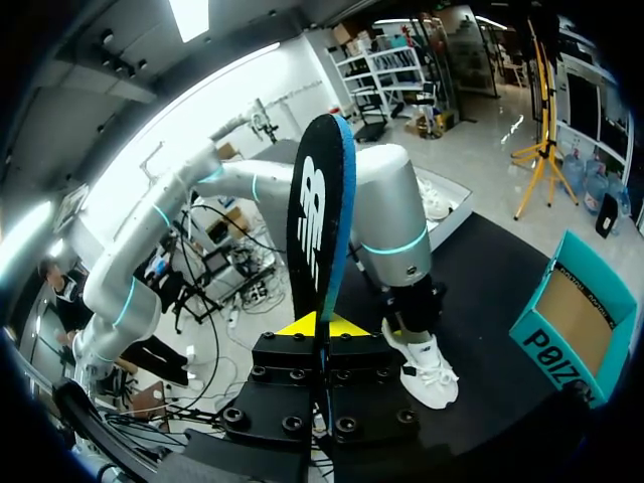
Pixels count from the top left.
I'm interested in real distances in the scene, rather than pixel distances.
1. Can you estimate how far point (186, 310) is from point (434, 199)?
It's about 286.6 cm.
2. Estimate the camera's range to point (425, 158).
Looks like 236.2 cm.
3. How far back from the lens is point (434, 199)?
Its depth is about 66.5 cm.
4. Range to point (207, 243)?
194.4 cm or so.
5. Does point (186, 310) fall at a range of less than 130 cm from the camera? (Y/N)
N
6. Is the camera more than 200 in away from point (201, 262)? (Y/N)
N
